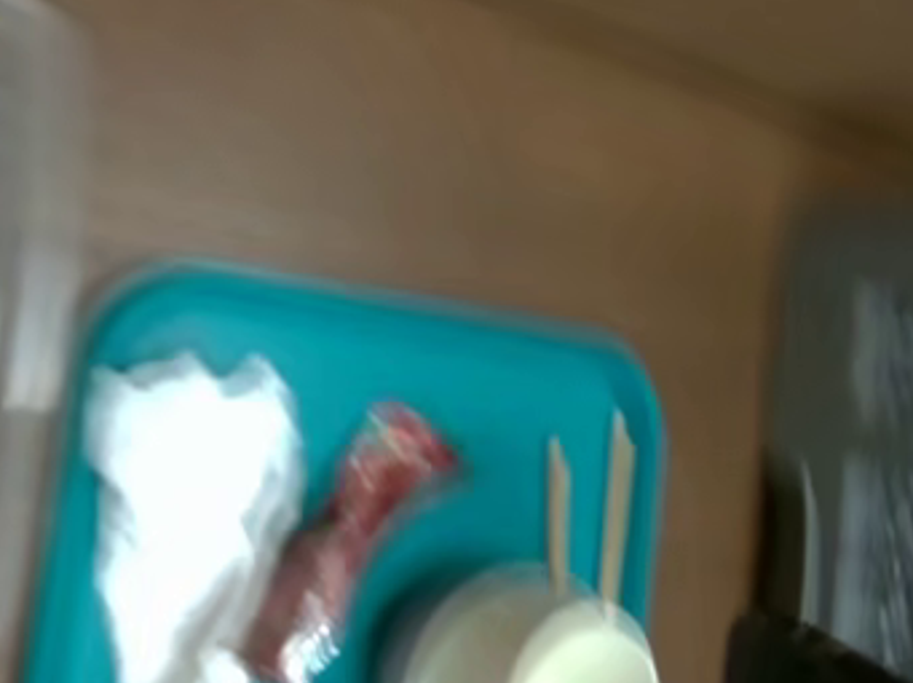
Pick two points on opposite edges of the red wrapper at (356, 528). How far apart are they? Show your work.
Physical span ≈ 13.3 cm
Opposite edges: (261, 678), (424, 422)
Span in the image = √((424 − 261)² + (678 − 422)²) = 303 px
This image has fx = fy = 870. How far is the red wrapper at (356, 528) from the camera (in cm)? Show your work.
Depth = focal length × physical span ÷ span in the image = 870 × 13.3 ÷ 303 = 38.2 cm
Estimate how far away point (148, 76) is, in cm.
36.3
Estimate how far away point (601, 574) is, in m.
0.46
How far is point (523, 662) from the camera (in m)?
0.33
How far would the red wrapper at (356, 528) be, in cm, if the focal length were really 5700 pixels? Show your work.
Depth = focal length × physical span ÷ span in the image = 5700 × 13.3 ÷ 303 = 250.2 cm
